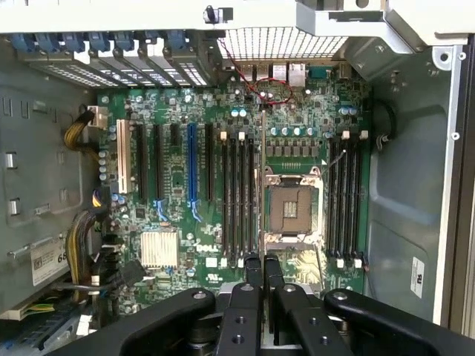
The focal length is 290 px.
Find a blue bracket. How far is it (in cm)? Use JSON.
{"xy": [73, 40], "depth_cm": 22.0}
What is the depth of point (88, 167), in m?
0.341
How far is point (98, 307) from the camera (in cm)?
32.9
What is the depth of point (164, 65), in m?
0.259
